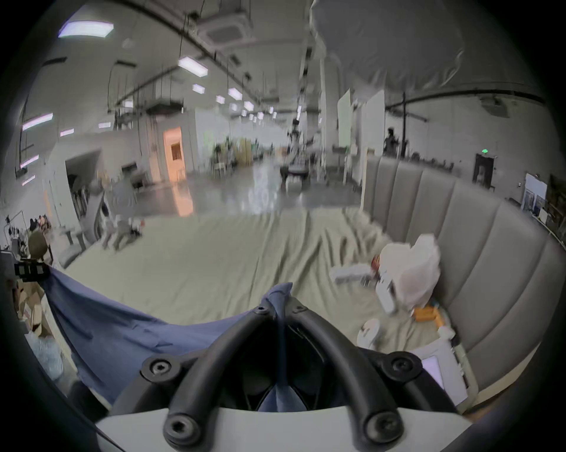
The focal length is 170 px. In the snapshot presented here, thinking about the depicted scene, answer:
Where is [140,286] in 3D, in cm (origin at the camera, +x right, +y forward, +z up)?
(-55.6, 46.7, -23.5)

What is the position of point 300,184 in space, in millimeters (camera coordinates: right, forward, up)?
(354, 3346, 868)

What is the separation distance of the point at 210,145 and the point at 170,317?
23.954ft

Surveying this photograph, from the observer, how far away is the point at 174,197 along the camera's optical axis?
3.780 metres

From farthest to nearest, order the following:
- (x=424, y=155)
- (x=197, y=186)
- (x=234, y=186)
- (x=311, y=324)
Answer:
(x=424, y=155) > (x=197, y=186) > (x=234, y=186) > (x=311, y=324)

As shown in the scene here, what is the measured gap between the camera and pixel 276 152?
258.16 inches

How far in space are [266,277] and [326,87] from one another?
6.103 m

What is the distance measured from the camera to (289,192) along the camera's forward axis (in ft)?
10.691

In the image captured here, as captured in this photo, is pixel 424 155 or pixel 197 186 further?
pixel 424 155

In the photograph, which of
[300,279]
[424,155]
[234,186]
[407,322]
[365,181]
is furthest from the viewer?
[424,155]

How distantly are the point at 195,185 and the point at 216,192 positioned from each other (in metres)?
1.616

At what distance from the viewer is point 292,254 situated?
2.122 ft

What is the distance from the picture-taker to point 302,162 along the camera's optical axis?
4.051 m

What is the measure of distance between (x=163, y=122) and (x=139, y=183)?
2.792 m

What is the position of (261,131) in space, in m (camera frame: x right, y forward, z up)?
(-0.922, 6.312, 3.998)

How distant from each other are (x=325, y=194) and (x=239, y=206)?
1.576 m

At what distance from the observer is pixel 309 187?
345.6 cm

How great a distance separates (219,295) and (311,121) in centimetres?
705.4

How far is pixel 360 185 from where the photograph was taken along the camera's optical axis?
3225 millimetres

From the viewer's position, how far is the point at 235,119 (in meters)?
5.967

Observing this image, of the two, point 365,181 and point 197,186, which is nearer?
point 365,181

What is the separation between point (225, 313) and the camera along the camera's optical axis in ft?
1.360

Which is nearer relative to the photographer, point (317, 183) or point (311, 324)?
point (311, 324)
